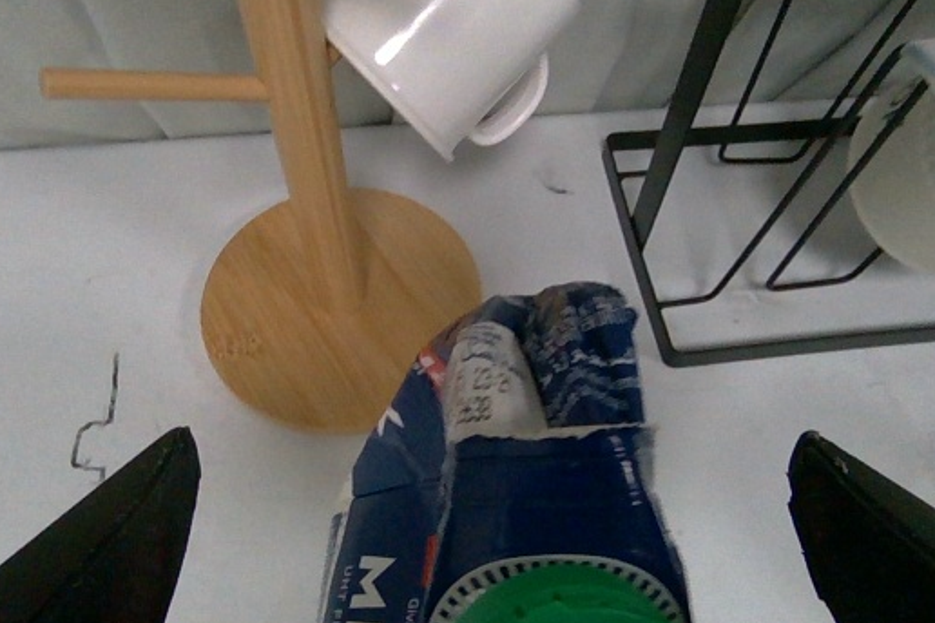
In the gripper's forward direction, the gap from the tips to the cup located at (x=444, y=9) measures 0.14 meters.
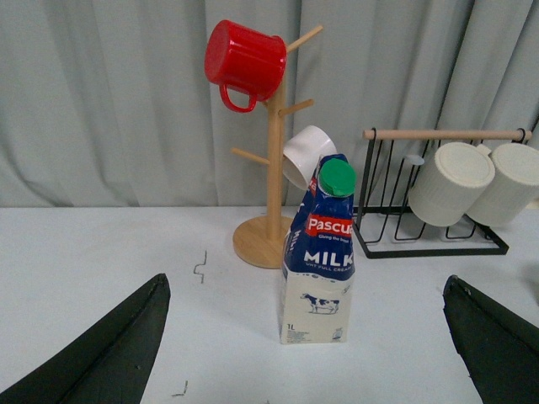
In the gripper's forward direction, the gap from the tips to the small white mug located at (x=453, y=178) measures 0.30 meters.
